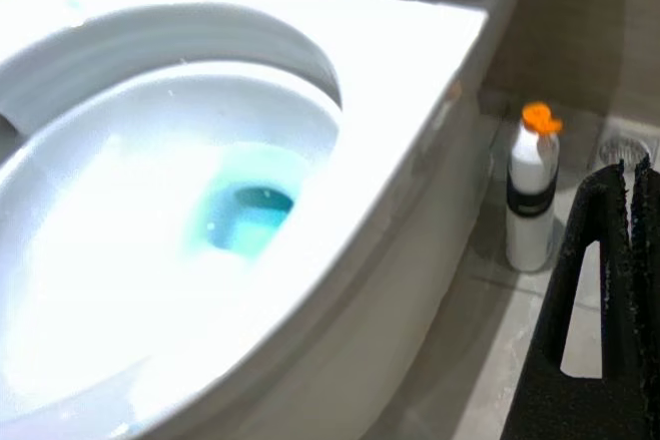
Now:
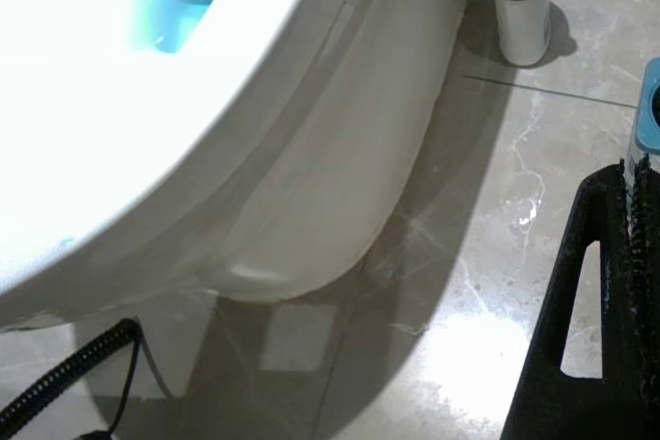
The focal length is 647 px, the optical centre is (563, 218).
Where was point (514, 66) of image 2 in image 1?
[517, 271]
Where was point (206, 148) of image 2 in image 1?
[261, 355]
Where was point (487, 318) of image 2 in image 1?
out of view
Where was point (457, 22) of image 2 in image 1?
[469, 228]
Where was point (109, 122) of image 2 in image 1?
[186, 328]
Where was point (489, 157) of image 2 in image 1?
[486, 354]
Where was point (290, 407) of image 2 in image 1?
out of view
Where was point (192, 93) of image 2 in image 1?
[258, 308]
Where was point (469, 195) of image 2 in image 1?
[464, 389]
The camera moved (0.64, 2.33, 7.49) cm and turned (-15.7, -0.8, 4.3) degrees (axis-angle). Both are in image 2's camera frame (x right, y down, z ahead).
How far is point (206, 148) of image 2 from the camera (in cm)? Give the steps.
In image 1: (261, 355)
Lens distortion: small
Corrected for the turn = (261, 355) rotated by (15.7, 0.8, -4.3) degrees = (283, 197)
Shift in x = 283 - 206 = 77 px
Pixels from centre = 283 - 563 = -280 px
Depth = (focal length * move right - pixels from centre * move ahead) / shift = (647 * 0.64 - (-280) * 7.49) / 77 = (414.08 - (-2097.2)) / 77 = 2511.28 / 77 = 32.6 cm
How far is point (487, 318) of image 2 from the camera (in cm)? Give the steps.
In image 1: out of view, so can't triangulate
Depth by eye ≈ 70.5 cm
